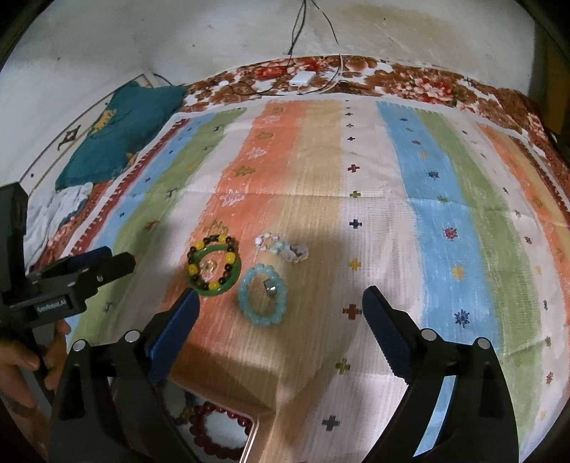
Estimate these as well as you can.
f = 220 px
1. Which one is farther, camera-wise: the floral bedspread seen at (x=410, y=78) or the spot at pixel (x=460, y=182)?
The floral bedspread seen at (x=410, y=78).
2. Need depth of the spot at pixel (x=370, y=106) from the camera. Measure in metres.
0.49 metres.
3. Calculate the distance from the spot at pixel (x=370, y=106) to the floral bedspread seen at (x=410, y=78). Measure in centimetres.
32 centimetres.
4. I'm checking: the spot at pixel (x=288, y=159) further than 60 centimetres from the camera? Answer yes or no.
No.
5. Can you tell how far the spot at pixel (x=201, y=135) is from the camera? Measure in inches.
21 inches.
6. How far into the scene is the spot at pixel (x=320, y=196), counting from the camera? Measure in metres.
0.32 metres.
